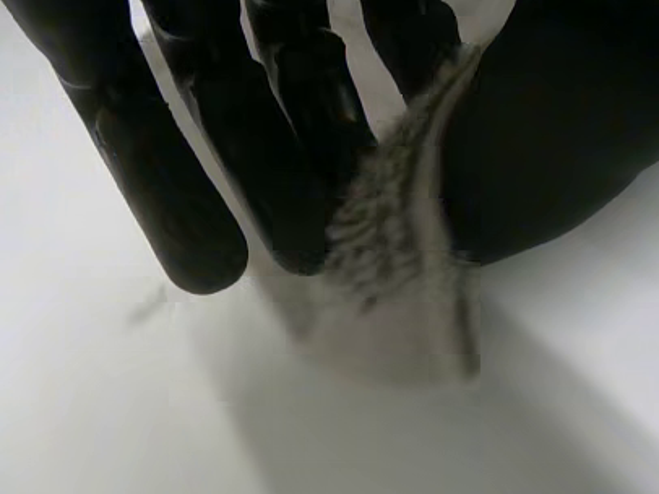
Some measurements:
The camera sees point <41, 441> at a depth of 21.7cm.
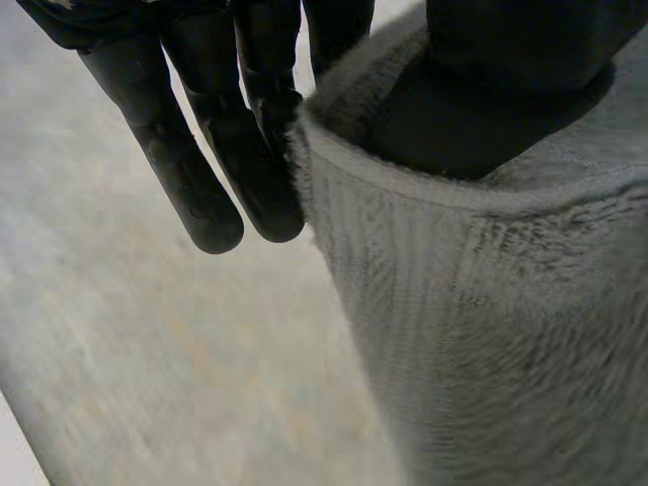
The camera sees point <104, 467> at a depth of 46.2cm.
